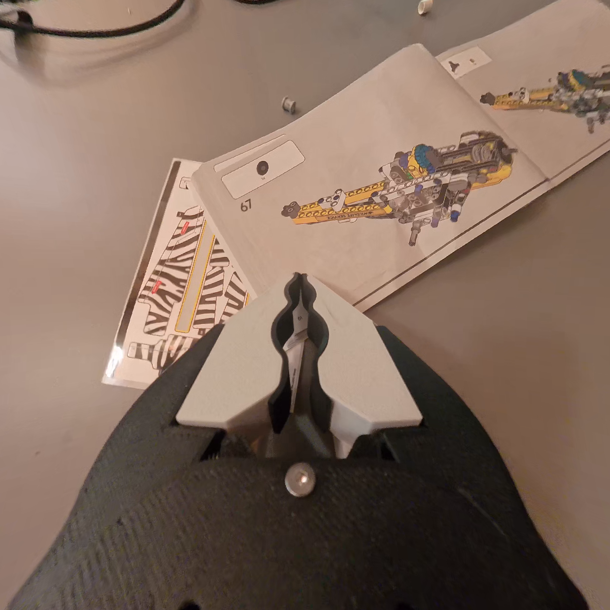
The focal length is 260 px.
What's the z-distance of the grey bushing near (289, 104) from the camera?
(A) 9.4 cm
(B) 5.0 cm
(C) 17.6 cm
(D) 2.7 cm
Answer: C
Pixel (139, 294) is how far from the camera?
(A) 3.4 cm
(B) 7.2 cm
(C) 15.0 cm
(D) 31.4 cm
Answer: C
Work out how far the open instruction booklet near (363, 185) is from pixel (361, 161).
(A) 1.7 cm
(B) 3.4 cm
Answer: A
